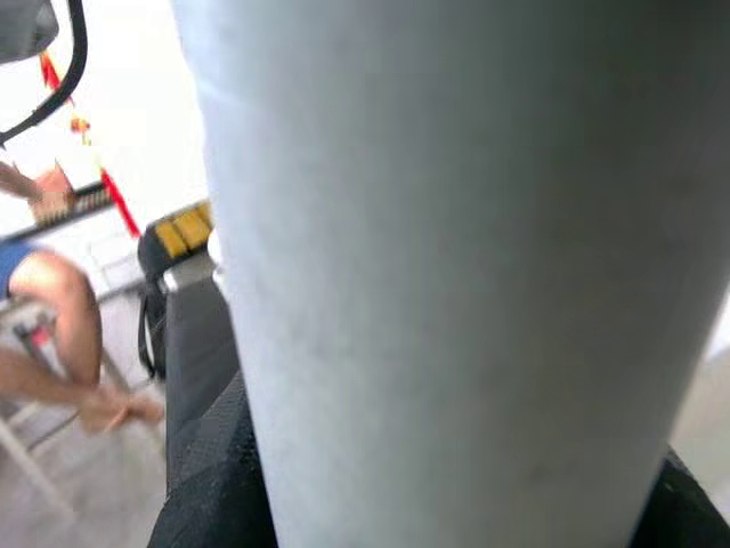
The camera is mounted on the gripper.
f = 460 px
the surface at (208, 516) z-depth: 6 centimetres
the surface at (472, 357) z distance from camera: 5 centimetres
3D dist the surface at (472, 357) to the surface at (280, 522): 4 centimetres
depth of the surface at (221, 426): 7 centimetres
